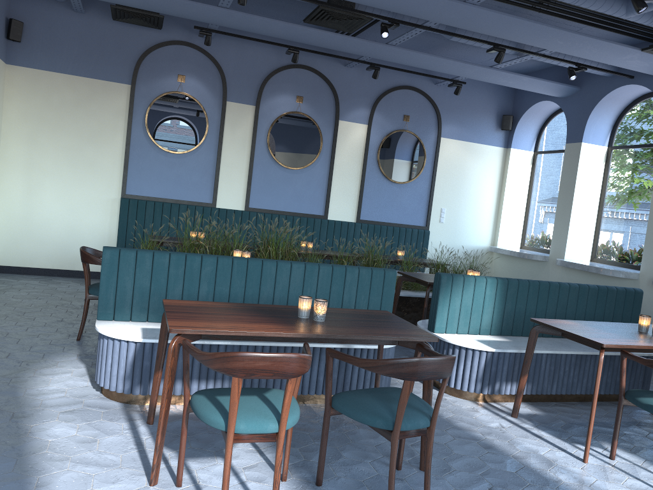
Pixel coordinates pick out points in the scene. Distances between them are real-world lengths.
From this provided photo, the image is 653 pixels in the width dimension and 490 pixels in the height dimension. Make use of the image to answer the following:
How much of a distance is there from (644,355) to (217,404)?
3.99 meters

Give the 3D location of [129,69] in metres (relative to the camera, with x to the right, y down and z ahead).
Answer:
(-2.67, -2.37, 7.64)

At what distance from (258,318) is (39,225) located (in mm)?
5626

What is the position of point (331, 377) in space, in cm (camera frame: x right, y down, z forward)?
(2, 66, 280)

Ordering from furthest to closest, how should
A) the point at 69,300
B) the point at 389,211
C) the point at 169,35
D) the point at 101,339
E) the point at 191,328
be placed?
the point at 389,211, the point at 169,35, the point at 69,300, the point at 101,339, the point at 191,328

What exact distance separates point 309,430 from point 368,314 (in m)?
0.81

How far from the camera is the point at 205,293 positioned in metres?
4.04

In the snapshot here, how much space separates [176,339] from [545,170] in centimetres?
822

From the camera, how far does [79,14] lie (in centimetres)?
738

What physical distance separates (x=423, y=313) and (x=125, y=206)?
4.45 metres

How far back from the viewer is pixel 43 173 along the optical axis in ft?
24.4

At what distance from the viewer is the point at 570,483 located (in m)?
3.23

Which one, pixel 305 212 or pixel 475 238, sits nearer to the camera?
pixel 305 212

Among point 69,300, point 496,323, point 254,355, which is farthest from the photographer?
point 69,300

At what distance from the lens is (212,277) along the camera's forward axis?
404 centimetres

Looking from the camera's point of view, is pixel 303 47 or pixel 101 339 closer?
pixel 101 339

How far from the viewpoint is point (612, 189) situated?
8.08m

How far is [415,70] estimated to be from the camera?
8.97 meters

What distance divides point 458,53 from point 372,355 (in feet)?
20.1

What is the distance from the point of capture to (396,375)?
2.54 meters

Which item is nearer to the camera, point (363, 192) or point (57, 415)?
point (57, 415)

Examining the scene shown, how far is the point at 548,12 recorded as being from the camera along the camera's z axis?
630cm

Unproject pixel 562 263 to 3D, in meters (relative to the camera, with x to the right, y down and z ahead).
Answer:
(3.25, 0.25, 7.78)
